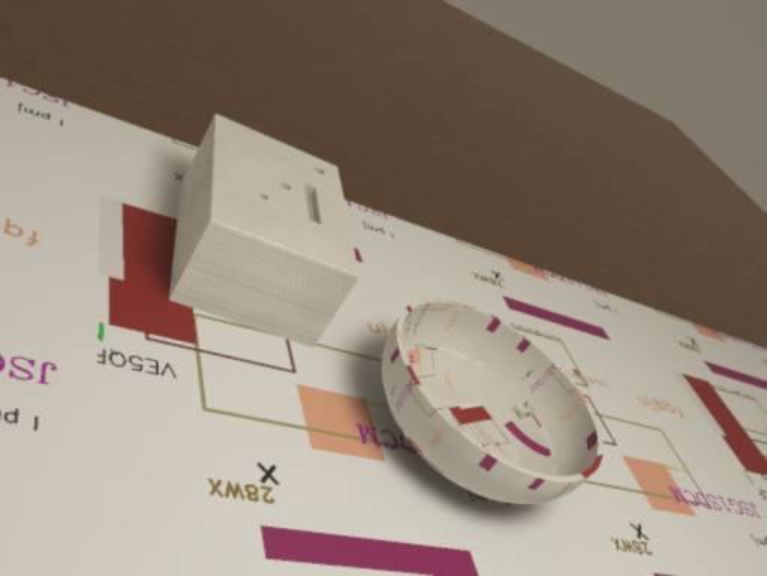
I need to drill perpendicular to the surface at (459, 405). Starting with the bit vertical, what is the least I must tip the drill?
0 deg
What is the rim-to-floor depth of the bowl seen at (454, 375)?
2.0 inches
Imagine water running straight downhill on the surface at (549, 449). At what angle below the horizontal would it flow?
49 deg
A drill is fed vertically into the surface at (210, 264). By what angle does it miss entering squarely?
90 deg
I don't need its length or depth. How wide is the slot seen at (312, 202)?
0.4 inches
